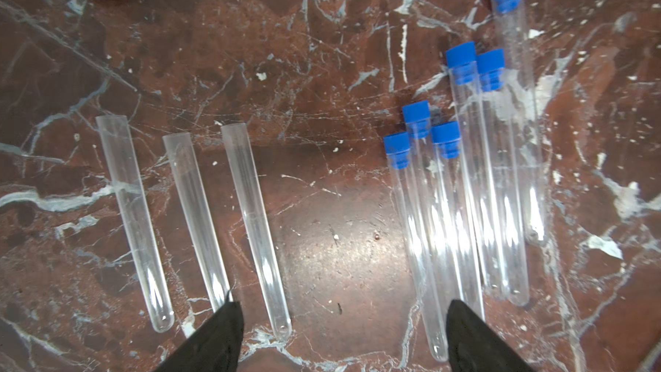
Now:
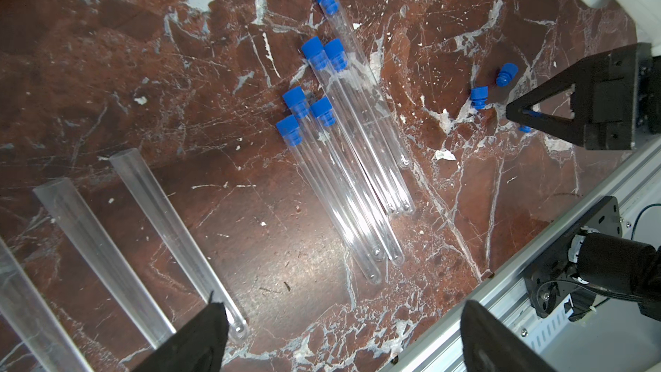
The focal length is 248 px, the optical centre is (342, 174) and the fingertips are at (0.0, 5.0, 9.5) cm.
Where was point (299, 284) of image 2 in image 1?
[352, 313]
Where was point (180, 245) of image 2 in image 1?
[255, 226]
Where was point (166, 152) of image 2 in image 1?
[269, 134]
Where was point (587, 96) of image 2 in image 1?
out of view
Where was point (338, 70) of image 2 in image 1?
[485, 89]
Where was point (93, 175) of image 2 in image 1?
[207, 136]
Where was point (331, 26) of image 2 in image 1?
[497, 29]
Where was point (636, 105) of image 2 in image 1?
out of view
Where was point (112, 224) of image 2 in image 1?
[210, 184]
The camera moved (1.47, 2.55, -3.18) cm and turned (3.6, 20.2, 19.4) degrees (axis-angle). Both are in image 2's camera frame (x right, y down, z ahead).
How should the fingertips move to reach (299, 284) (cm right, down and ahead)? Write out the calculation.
Same point in image 1: (352, 313)
Lens distortion: small
Corrected for the turn = (352, 313) rotated by (-3.6, -20.2, -19.4) degrees = (315, 339)
Disparity in y = 339 − 284 = 55 px
Pixels from centre = 339 − 174 = 165 px
Depth = (focal length × move down − pixels from centre × move ahead) ÷ disparity = (248 × 2.55 − 165 × (-3.18)) ÷ 55 = (632.4 − (-524.7)) ÷ 55 = 1157.1 ÷ 55 = 21.0 cm
Right of the camera ≈ -3.6 cm
Down from the camera ≈ 8.8 cm
From the fingertips = (right, down, depth) − fingertips = (-3.6, 8.8, 21.0) − (0.0, 5.0, 9.5) = (-3.6, 3.8, 11.5) cm
Would closing now pinch that exact spot? no
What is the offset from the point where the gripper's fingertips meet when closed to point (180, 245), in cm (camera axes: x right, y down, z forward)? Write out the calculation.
Same point in image 1: (255, 226)
Lens distortion: small
Corrected for the turn = (255, 226) rotated by (-3.6, -20.2, -19.4) degrees = (169, 304)
Disparity in y = 304 − 245 = 59 px
Pixels from centre = 304 − 174 = 130 px
Depth = (focal length × move down − pixels from centre × move ahead) ÷ disparity = (248 × 2.55 − 130 × (-3.18)) ÷ 59 = (632.4 − (-413.4)) ÷ 59 = 1045.8 ÷ 59 = 17.7 cm
Right of the camera ≈ -11.6 cm
Down from the camera ≈ 4.8 cm
From the fingertips = (right, down, depth) − fingertips = (-11.6, 4.8, 17.7) − (0.0, 5.0, 9.5) = (-11.6, -0.2, 8.2) cm
Would closing now pinch that exact spot? no
